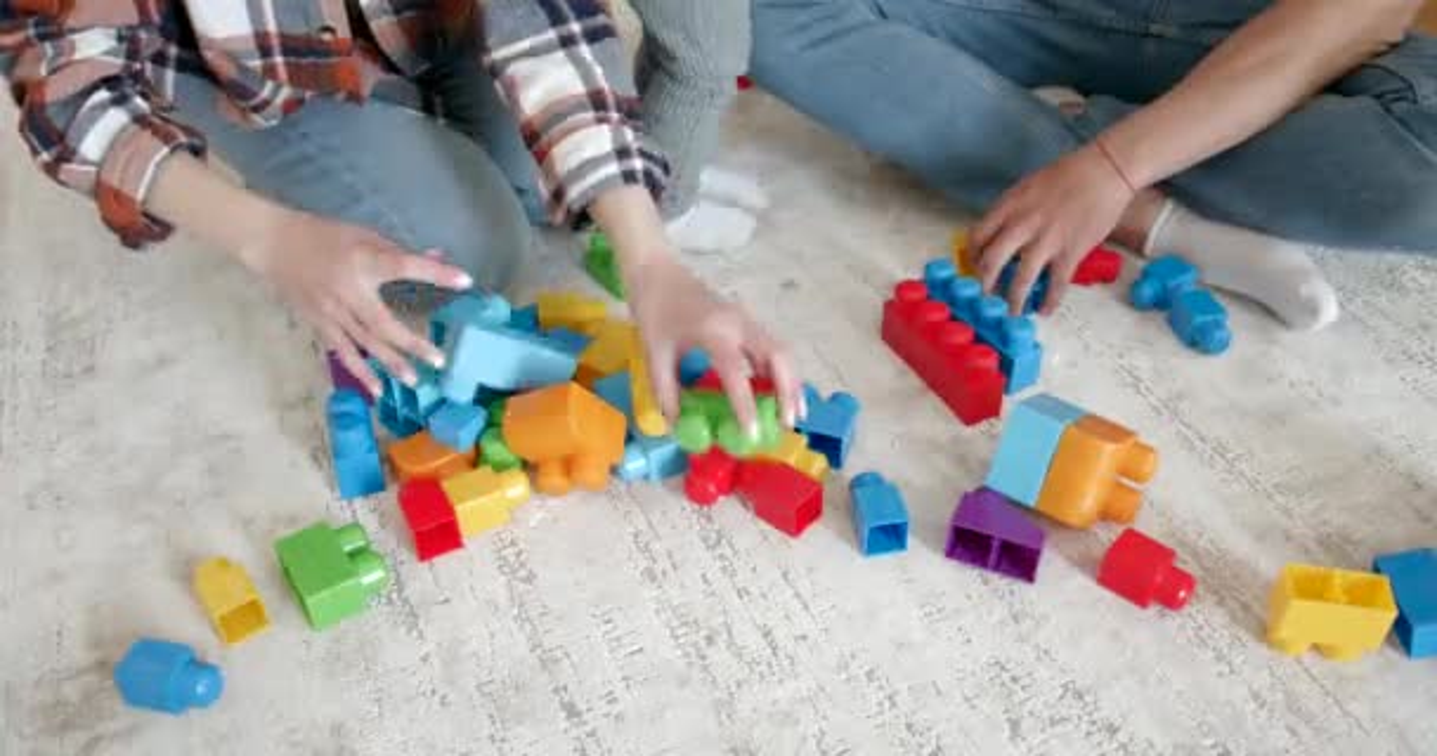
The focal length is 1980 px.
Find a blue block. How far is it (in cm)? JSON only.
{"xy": [502, 362], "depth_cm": 122.9}
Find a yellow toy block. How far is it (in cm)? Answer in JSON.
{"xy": [1329, 613], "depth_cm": 109.3}
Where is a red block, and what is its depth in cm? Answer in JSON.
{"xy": [944, 353], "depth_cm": 127.1}
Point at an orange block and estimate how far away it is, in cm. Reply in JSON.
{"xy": [1097, 473], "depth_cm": 115.9}
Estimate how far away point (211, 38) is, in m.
1.25
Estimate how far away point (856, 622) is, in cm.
114.2
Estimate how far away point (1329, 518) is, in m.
1.20
